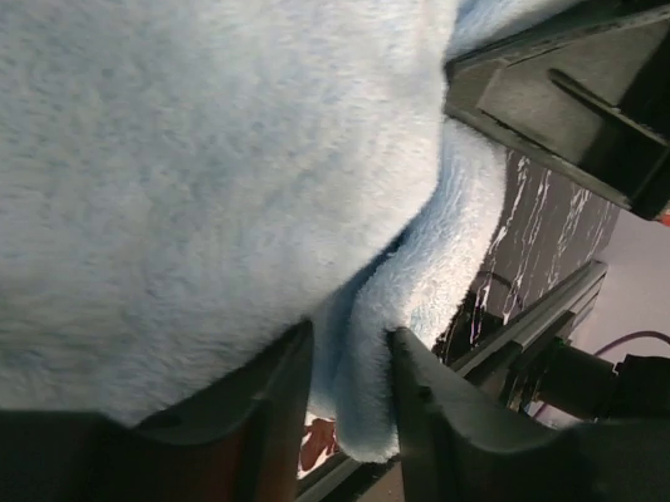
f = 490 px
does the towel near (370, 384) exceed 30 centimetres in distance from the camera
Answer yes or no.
no
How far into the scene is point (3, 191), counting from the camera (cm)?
8.1 centimetres
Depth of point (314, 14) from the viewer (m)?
0.111 metres
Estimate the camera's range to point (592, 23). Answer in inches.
5.6 inches
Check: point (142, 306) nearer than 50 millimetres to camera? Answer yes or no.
no
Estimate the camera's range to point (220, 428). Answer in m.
0.068 metres
